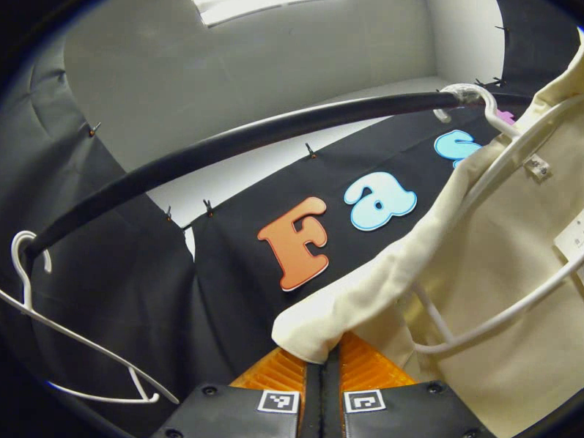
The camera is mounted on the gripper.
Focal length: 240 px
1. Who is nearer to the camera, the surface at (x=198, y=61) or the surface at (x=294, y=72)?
The surface at (x=198, y=61).
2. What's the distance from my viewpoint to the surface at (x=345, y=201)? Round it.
0.81 meters.
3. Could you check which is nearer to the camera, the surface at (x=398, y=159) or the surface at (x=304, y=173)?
The surface at (x=398, y=159).
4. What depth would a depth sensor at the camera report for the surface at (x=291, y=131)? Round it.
0.14 meters.
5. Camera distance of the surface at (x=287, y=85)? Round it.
1.75 meters.
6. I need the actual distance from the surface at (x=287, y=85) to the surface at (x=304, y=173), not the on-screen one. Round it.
1.34 meters.
